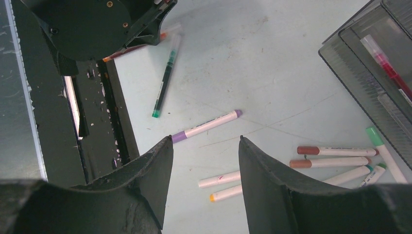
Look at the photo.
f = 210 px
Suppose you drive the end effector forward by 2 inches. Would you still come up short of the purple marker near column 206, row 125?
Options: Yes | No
Yes

